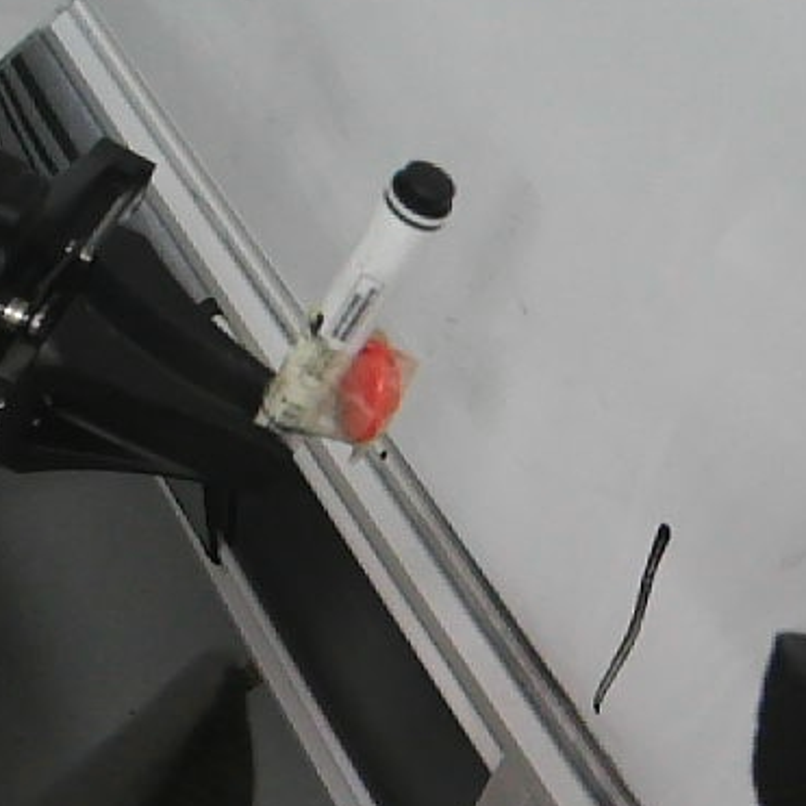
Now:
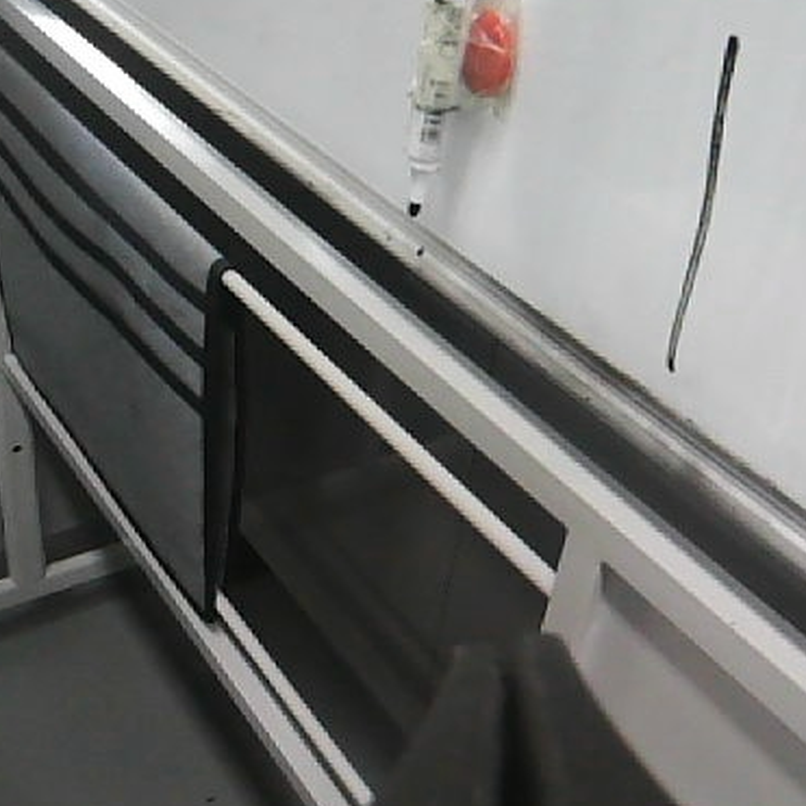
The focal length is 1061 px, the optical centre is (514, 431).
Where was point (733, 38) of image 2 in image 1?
[664, 525]
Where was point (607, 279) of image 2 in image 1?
[546, 606]
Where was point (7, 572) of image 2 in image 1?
hidden
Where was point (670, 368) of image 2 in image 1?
[595, 709]
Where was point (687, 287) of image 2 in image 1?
[614, 668]
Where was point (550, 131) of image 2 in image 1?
[500, 458]
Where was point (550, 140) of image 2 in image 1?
[500, 464]
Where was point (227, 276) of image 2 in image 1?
hidden
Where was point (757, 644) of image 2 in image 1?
out of view
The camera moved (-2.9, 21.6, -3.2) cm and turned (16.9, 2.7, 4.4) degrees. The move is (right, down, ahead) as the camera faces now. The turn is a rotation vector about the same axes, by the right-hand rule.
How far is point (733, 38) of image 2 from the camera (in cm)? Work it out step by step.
Match in image 1: (664, 525)
Lens distortion: small
Corrected for the turn = (664, 525) rotated by (-16.9, -2.7, -4.4) degrees = (642, 846)
Parallax in y = 846 - 38 = 808 px
Pixels from centre = 846 - 431 = 415 px
Depth = (focal length × move down - pixels from centre × move ahead) / parallax = (1061 × 21.6 - 415 × (-3.2)) / 808 = (22917.6 - (-1328)) / 808 = 24245.6 / 808 = 30.0 cm
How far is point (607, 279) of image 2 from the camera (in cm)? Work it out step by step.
Match in image 1: (546, 606)
Lens distortion: small
Corrected for the turn = (546, 606) rotated by (-16.9, -2.7, -4.4) degrees = (524, 953)
Parallax in y = 953 - 279 = 674 px
Pixels from centre = 953 - 431 = 522 px
Depth = (focal length × move down - pixels from centre × move ahead) / parallax = (1061 × 21.6 - 522 × (-3.2)) / 674 = (22917.6 - (-1670.4)) / 674 = 24588 / 674 = 36.5 cm
